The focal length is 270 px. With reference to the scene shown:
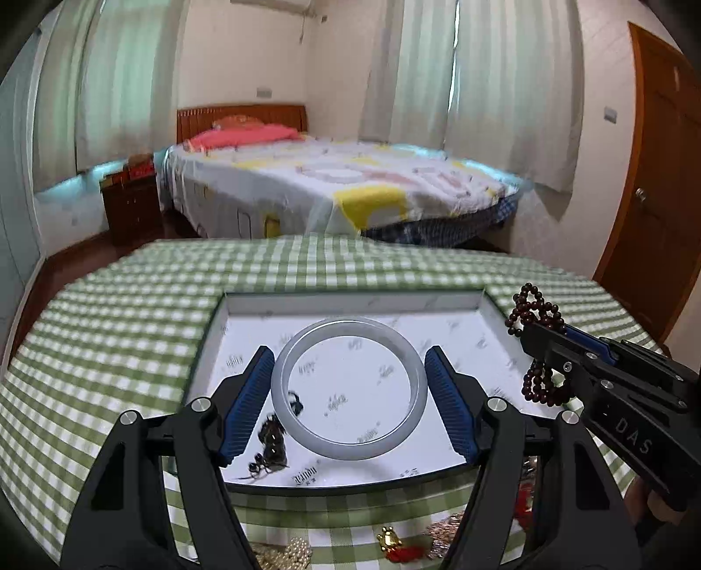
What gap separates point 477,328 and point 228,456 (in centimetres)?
31.9

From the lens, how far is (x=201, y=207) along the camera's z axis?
1107 millimetres

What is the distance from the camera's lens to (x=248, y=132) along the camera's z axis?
1761 mm

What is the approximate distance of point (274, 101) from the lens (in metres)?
2.219

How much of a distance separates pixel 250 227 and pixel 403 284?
576 mm

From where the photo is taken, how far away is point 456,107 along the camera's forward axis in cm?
142.6

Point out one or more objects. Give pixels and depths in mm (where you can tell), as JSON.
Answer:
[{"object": "bed", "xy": [329, 188], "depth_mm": 566}, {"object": "wooden door", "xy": [657, 175]}, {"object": "pale jade bangle", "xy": [416, 386]}, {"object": "green checked tablecloth", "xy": [109, 329]}, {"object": "beads", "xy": [532, 307], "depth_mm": 138}]

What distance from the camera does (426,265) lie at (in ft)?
1.382

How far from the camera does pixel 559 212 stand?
1252mm

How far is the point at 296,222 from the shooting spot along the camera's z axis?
1.994 feet

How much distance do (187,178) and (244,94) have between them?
1.452m

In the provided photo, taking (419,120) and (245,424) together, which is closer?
(245,424)

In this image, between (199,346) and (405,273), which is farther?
(405,273)

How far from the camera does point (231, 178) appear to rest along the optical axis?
0.808 meters

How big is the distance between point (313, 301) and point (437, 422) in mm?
184

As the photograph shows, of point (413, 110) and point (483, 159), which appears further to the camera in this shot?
point (413, 110)

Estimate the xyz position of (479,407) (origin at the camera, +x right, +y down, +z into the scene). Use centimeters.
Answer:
(4.2, 4.1, 7.4)

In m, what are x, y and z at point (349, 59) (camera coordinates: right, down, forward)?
(-0.009, -2.056, 1.863)
